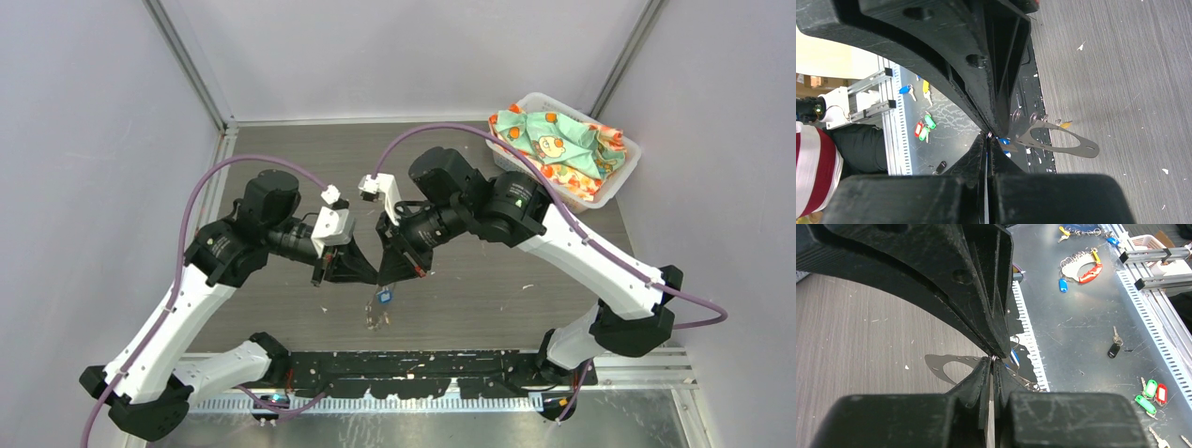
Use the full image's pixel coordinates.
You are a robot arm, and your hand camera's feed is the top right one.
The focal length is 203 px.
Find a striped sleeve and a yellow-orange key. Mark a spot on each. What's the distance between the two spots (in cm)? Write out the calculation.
Striped sleeve: at (814, 172), depth ~ 72.6 cm
Yellow-orange key: at (1065, 124), depth ~ 43.8 cm
Offset in the image plane ~ 82.4 cm
Depth offset = 72.6 - 43.8 = 28.8 cm
Total distance = sqrt(offset in the image plane**2 + depth offset**2) = sqrt(82.4**2 + 28.8**2) = 87.3 cm
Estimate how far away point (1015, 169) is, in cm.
8.6
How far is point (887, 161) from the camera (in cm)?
72.4
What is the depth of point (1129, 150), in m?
0.38
